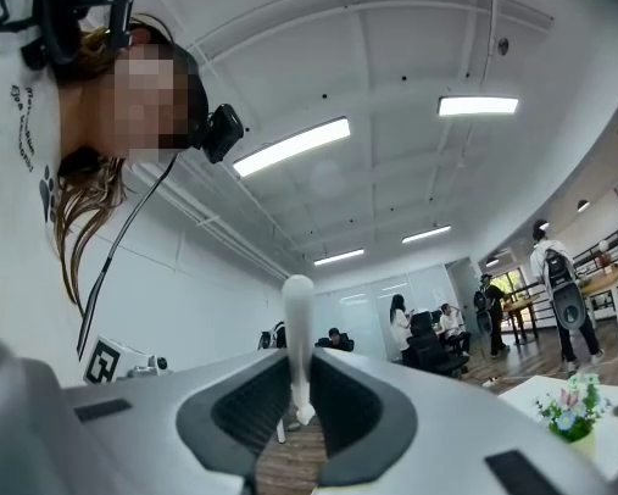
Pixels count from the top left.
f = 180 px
1. Next: pixel column 427, row 201 or pixel column 191, row 199, which is closer to the camera?
(A) pixel column 191, row 199
(B) pixel column 427, row 201
A
2. Which of these is closer to the viewer: pixel column 461, row 339 or pixel column 411, row 126?
(A) pixel column 461, row 339
(B) pixel column 411, row 126
B
3. What's the z-distance of pixel column 388, row 110 from the camera?
(A) 4.66 m
(B) 1.13 m
(C) 2.30 m
C
